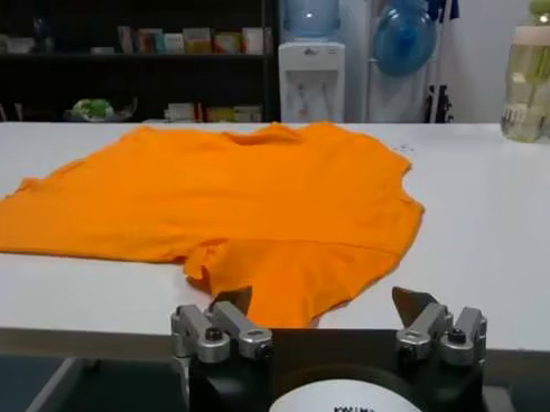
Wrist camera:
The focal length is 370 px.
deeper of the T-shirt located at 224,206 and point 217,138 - Point 217,138.
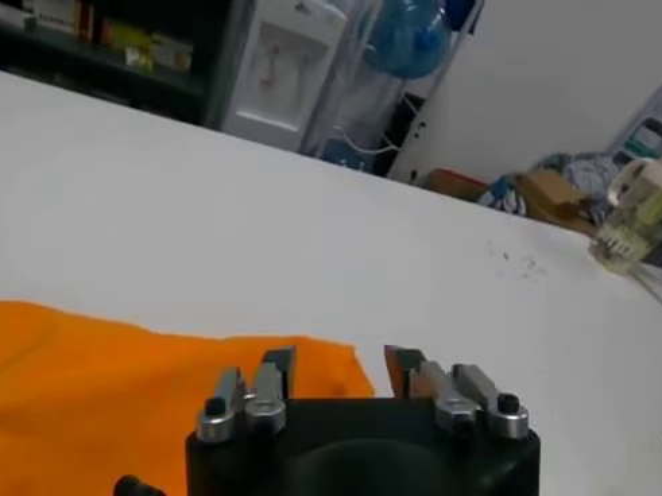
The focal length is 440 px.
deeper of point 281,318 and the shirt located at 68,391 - Point 281,318.
